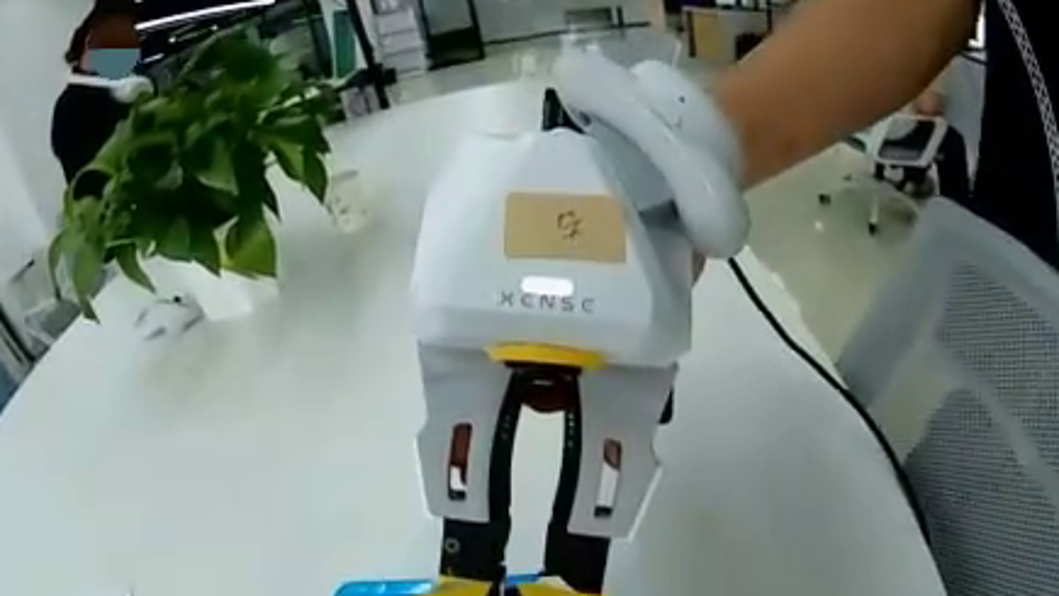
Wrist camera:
Prompt: What does the tan sticker at (551,227) measure lengthwise? Roughly is fine.
Response: approx. 1 inch

Prompt: How far does the tan sticker at (551,227) lie from the point of view of this shot? Roughly is fine.
Response: approx. 4 inches

